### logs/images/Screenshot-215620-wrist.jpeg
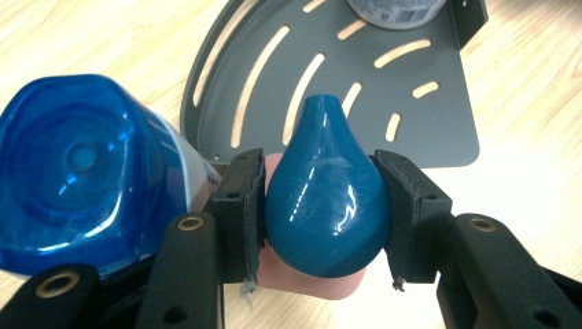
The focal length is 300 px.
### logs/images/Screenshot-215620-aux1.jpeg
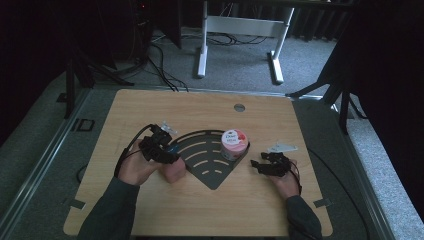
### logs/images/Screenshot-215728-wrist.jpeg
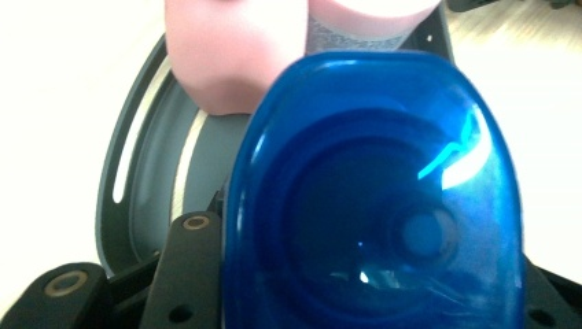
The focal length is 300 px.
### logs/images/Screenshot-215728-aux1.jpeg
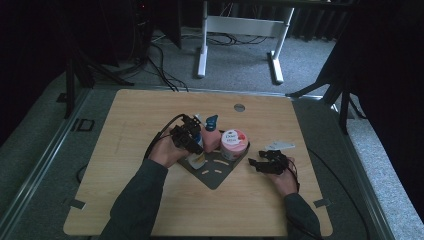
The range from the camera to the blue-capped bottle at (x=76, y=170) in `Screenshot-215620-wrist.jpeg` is 5.9 cm.
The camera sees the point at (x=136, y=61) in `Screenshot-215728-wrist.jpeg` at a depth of 21.2 cm.
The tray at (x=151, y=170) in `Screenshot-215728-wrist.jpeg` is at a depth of 20.3 cm.
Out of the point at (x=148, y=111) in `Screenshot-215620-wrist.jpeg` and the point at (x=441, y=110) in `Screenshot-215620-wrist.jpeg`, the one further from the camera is the point at (x=441, y=110) in `Screenshot-215620-wrist.jpeg`.
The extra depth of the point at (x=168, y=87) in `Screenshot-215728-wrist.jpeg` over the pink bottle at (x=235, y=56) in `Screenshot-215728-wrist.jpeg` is 8.0 cm.
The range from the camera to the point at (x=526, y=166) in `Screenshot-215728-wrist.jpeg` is 22.2 cm.
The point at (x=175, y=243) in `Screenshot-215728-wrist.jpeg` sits 7.0 cm from the camera.
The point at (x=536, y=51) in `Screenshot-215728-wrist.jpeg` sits 23.5 cm from the camera.
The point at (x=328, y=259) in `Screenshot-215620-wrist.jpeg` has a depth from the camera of 8.6 cm.
